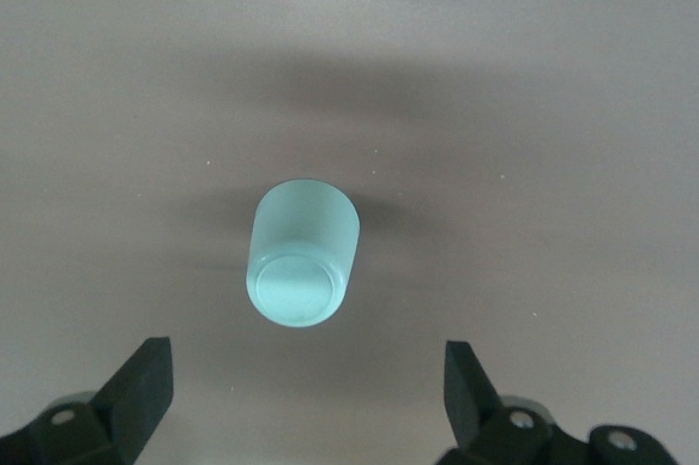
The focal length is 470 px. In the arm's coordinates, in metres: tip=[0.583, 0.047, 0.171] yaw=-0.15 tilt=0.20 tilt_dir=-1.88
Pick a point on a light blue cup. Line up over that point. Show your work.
Light blue cup: pixel (305, 240)
Going straight down, the gripper lands at: (331, 208)
Gap right in the picture ≈ -0.013 m
Gap up in the picture ≈ -0.003 m
Picture right, in the arm's axes = (cos(yaw), sin(yaw)) = (cos(-0.15), sin(-0.15)) = (0.989, -0.149)
Picture up, in the arm's axes = (-sin(yaw), cos(yaw)) = (0.149, 0.989)
Move = gap right × picture right + gap up × picture up = -0.013 × (0.989, -0.149) + (-0.003) × (0.149, 0.989) = (-0.013, -0.001) m
Target = tip + move = (0.583, 0.047) + (-0.013, -0.001) = (0.570, 0.046) m
Length of the move = √((-0.013)² + (-0.001)²) = 0.013 m
Lined up before the move (within 0.02 m)? 0.013 < 0.02, so yes
